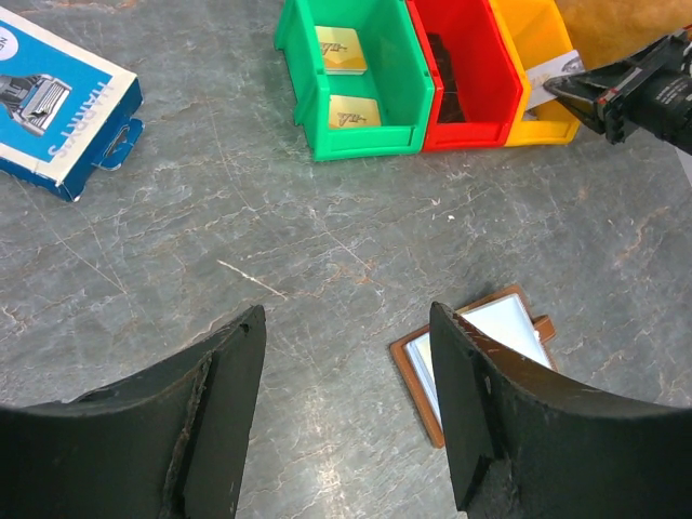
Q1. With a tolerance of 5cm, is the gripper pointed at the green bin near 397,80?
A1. No.

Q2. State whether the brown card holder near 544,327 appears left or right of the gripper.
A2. Right.

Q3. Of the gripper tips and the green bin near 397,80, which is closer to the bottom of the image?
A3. The gripper tips.

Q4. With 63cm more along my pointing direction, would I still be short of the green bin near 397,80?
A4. No.

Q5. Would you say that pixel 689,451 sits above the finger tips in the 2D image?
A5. No.

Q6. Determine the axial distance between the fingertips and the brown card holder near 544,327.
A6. 14.6cm.

